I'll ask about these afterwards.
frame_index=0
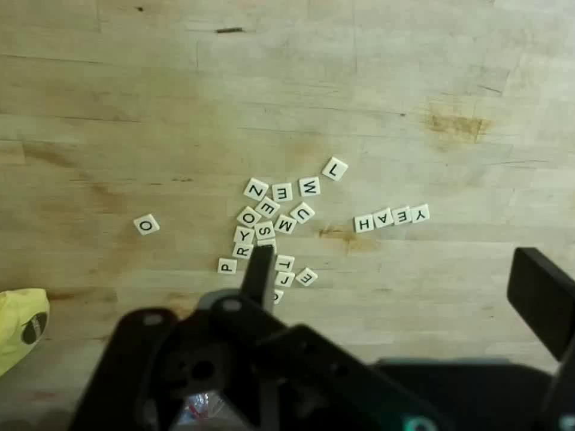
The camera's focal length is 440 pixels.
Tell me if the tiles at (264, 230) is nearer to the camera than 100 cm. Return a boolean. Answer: true
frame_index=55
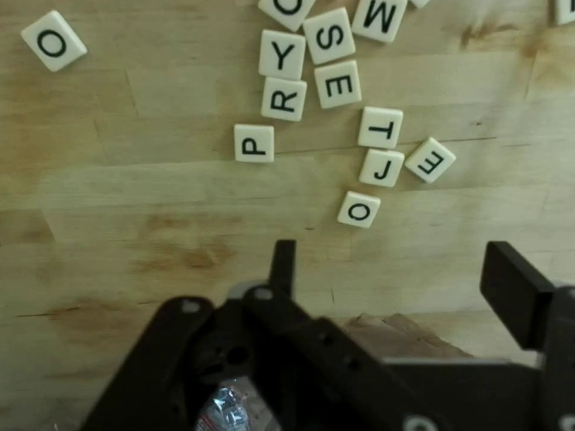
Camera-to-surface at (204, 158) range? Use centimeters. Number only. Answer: 22.1
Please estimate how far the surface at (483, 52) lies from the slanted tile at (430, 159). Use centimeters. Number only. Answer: 5.3
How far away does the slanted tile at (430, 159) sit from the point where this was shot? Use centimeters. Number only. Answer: 21.4
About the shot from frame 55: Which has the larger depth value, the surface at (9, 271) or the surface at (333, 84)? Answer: surface at (9, 271)
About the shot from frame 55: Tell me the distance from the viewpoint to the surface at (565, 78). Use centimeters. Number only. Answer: 19.5
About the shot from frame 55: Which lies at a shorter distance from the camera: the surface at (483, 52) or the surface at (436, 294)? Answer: surface at (483, 52)
